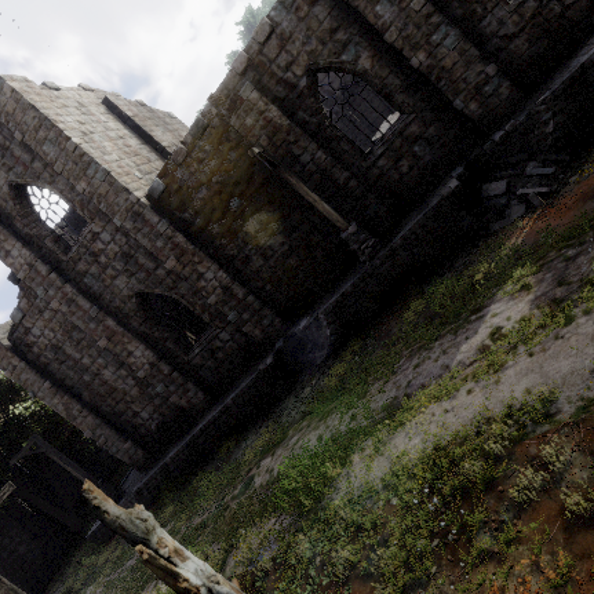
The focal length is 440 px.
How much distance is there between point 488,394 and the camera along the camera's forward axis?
719 centimetres

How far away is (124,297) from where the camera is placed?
16681 mm

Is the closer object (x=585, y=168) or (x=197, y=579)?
(x=197, y=579)

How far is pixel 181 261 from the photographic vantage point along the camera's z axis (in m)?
15.4

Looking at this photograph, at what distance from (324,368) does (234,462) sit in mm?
4008

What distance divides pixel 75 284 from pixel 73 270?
54cm

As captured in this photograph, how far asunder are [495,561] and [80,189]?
602 inches

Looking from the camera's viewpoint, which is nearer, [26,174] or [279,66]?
[279,66]

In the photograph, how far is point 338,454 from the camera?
923cm

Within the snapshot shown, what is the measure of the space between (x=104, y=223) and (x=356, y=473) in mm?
12395

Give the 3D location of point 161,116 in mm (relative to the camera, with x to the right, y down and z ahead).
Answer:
(-7219, -9642, 22722)

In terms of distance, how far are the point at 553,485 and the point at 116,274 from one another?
49.4 feet

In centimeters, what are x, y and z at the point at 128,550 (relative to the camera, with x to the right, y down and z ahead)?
(-613, 912, 1620)

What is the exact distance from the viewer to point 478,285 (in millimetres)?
10060

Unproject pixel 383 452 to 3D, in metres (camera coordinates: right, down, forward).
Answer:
(1.57, 2.83, 8.31)

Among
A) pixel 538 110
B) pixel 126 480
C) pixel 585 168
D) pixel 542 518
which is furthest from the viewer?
pixel 126 480

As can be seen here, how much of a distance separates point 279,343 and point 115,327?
21.5 feet

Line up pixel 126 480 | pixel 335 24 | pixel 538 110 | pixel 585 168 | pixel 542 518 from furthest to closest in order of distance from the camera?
1. pixel 126 480
2. pixel 335 24
3. pixel 538 110
4. pixel 585 168
5. pixel 542 518

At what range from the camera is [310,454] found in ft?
31.4

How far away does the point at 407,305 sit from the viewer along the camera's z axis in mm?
12288

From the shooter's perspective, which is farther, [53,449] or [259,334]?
[53,449]

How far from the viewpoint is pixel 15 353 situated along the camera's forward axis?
1841 centimetres

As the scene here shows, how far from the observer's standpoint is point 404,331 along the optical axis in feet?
36.4
